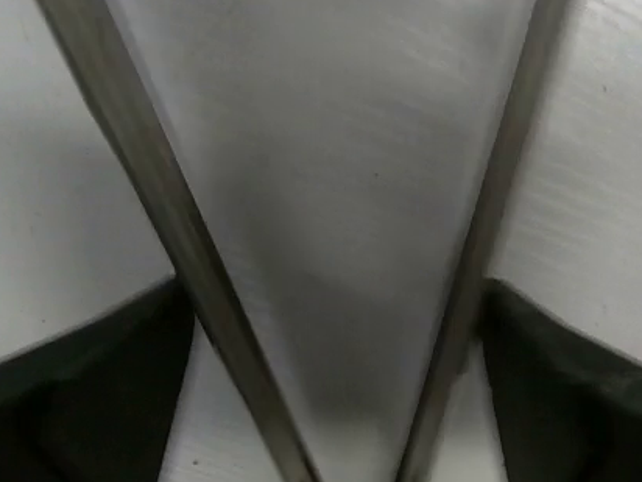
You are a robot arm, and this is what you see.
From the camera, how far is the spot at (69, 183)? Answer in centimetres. 15 cm
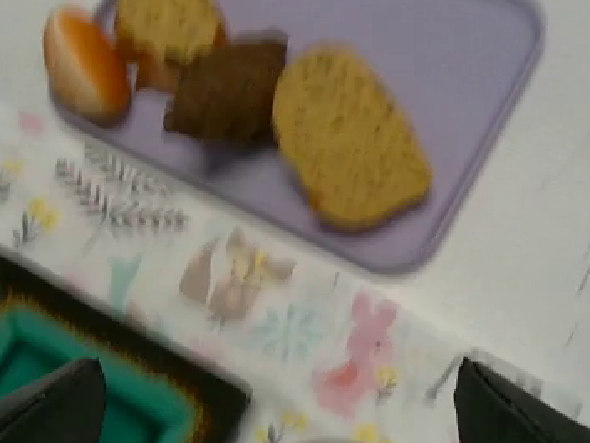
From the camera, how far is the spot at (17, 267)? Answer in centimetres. 43 cm
